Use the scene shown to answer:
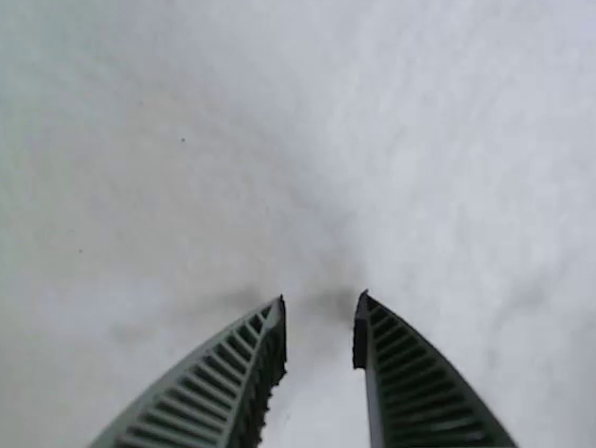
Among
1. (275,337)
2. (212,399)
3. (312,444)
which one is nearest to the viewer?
(212,399)

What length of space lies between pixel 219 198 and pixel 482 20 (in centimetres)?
7.9

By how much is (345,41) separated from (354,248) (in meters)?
0.052

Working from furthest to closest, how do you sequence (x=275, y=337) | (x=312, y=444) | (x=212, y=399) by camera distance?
(x=312, y=444)
(x=275, y=337)
(x=212, y=399)

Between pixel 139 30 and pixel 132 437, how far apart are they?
93mm

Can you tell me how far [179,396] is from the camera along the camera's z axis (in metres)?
0.090

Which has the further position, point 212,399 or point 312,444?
point 312,444

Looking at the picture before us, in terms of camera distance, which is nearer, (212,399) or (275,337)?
(212,399)

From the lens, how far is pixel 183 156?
0.410 ft

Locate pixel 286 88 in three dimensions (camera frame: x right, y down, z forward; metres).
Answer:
(-0.003, -0.034, 0.122)

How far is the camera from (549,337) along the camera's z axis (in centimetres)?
12.8

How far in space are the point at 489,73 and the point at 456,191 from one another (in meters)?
0.030

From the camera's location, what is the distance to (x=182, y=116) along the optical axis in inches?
4.87

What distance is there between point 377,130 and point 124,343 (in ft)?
0.288

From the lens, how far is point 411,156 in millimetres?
123

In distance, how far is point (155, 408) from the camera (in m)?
0.086

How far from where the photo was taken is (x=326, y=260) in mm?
127

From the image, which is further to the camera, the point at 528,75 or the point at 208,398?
the point at 528,75

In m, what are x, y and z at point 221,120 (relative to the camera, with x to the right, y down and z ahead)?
(-0.019, -0.026, 0.124)

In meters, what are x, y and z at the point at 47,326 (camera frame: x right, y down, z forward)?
(-0.067, 0.027, 0.131)

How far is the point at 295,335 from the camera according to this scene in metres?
0.130

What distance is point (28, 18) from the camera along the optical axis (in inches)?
4.79

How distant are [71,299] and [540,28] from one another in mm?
139
